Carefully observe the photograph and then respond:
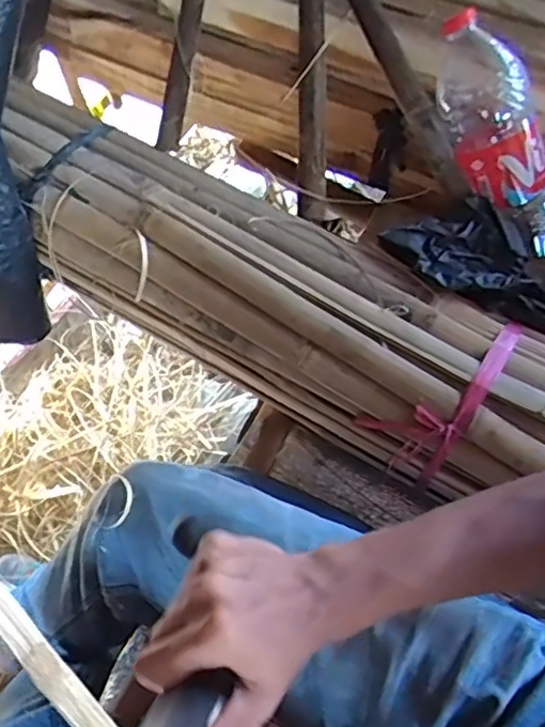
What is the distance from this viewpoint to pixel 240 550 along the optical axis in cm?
40.3

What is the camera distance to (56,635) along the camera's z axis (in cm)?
75.6

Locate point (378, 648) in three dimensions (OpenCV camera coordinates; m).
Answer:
(0.079, 0.214, 0.485)

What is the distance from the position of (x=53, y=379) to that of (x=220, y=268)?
644mm

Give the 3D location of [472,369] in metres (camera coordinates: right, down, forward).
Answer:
(0.183, 0.007, 0.615)

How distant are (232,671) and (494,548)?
19.2 centimetres

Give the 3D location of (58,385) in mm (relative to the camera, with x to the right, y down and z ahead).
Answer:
(-399, 41, 1186)

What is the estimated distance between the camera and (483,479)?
59.8 centimetres

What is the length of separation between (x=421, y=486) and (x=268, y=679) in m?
0.314

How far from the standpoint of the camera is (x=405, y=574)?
416mm

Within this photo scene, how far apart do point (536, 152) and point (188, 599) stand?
57.7 cm

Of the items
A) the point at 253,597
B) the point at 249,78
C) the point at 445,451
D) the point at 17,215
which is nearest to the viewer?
the point at 253,597

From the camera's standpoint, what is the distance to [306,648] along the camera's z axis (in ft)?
1.225

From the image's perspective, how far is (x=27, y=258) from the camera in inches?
28.03

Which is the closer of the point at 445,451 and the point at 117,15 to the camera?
the point at 445,451

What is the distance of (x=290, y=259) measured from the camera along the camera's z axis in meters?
0.668

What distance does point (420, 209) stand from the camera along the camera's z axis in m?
0.848

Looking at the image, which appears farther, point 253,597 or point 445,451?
point 445,451

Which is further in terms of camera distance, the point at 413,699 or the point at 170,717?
the point at 413,699

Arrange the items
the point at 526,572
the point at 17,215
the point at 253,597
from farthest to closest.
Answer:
the point at 17,215 > the point at 526,572 > the point at 253,597

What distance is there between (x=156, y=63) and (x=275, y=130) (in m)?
0.177

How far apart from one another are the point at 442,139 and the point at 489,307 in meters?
0.188

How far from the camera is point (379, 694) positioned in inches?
19.00
